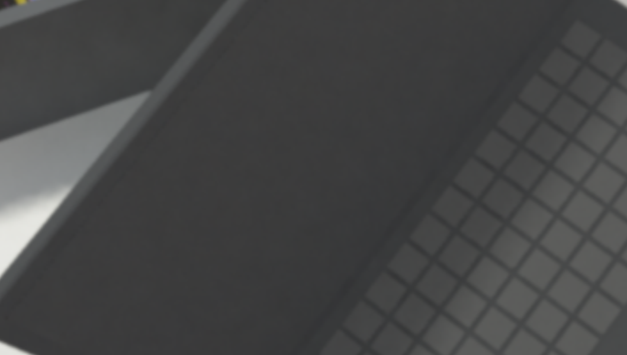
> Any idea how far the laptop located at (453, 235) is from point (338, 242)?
65 mm
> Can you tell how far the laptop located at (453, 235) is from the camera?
600 mm
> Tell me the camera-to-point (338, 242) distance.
578 mm
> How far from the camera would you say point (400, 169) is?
584 mm
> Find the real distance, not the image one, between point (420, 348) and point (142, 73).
213 mm
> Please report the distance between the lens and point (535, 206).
593 mm
